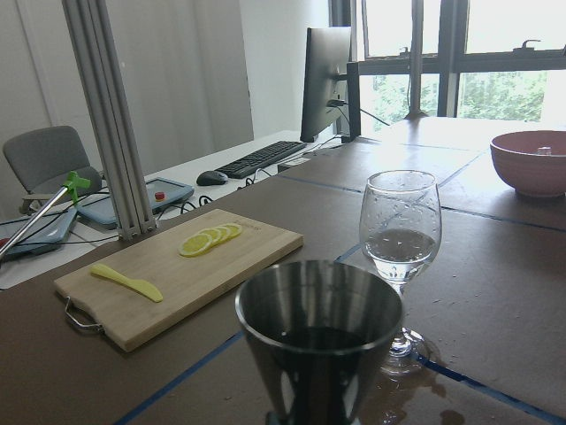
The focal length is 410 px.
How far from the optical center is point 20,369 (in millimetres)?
486

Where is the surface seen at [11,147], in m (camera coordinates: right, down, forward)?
(-1.286, -0.318, 1.935)

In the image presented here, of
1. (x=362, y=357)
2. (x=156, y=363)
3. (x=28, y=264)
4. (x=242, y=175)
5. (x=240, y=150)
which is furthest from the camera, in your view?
(x=240, y=150)

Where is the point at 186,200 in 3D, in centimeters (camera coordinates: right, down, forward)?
(-29.9, -4.4, 126.4)

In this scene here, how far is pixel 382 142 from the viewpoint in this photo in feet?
4.182

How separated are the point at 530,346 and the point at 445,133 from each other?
3.203 feet

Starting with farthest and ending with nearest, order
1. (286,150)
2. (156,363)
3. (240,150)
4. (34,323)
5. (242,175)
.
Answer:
(240,150)
(286,150)
(242,175)
(34,323)
(156,363)

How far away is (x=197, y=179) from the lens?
1.393 meters

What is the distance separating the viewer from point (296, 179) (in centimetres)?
103.1

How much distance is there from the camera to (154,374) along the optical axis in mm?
458

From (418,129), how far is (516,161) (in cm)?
63.7

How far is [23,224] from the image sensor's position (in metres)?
1.124

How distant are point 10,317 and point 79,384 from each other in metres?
0.217

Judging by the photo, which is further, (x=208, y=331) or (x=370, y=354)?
(x=208, y=331)

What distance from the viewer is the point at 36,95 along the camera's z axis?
2315 millimetres

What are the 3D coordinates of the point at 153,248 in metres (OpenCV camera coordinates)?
(-0.225, 0.058, 0.712)

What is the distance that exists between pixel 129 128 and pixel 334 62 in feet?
2.845

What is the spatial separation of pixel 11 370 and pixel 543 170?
869 mm

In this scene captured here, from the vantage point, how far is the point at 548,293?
0.517m

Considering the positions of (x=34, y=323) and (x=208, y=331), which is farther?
(x=34, y=323)

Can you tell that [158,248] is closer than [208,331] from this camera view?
No

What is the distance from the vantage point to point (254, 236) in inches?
28.20

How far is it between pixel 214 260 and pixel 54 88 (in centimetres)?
225.7
